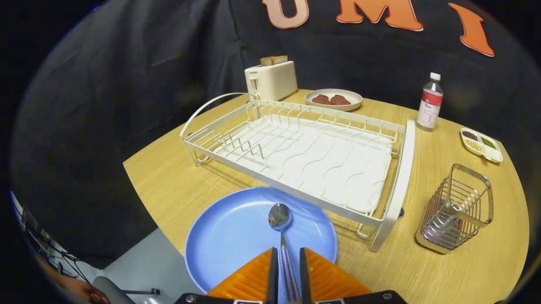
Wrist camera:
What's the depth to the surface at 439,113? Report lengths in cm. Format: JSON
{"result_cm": 47.2}
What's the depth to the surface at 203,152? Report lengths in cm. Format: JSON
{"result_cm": 33.5}
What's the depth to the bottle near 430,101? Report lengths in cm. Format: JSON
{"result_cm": 34.8}
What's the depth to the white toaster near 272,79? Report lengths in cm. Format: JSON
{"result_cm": 59.5}
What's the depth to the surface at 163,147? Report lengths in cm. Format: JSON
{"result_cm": 54.7}
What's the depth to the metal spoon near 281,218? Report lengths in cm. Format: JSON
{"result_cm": 22.3}
